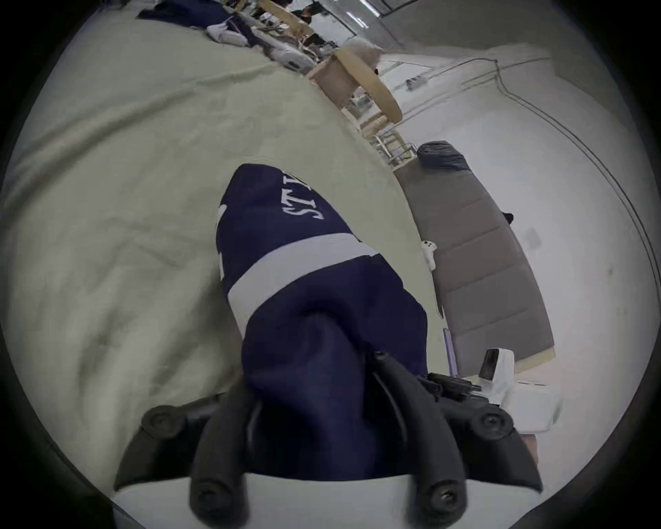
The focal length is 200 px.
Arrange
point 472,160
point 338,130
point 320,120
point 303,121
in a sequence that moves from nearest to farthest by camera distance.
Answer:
point 303,121 → point 320,120 → point 338,130 → point 472,160

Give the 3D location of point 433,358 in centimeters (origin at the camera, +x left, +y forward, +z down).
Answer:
(-23.7, 37.9, 21.5)

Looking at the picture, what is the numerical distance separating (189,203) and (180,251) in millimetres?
37

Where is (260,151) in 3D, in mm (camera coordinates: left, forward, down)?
(76, 182, -124)

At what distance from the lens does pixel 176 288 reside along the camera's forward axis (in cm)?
8.5

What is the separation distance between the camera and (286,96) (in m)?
0.301

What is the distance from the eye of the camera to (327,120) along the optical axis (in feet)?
1.456

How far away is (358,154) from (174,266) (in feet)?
1.879

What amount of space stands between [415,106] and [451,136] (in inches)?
34.19

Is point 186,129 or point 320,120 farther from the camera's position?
point 320,120

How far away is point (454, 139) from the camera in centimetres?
231.9

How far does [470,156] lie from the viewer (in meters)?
2.039

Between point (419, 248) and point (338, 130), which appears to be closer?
point (338, 130)

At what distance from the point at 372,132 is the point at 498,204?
175.1 cm

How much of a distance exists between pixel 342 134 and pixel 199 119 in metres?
0.461

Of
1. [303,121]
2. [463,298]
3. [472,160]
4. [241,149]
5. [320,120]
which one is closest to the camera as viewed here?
[241,149]

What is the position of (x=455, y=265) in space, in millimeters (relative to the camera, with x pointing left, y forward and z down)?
(-473, 648, 0)

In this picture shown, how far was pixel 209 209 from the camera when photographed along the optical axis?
11.7 cm

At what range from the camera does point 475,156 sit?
1.971 metres

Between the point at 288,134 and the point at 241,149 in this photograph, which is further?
the point at 288,134

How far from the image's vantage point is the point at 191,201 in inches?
4.23

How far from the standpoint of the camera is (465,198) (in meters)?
0.687

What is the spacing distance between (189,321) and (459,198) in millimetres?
951
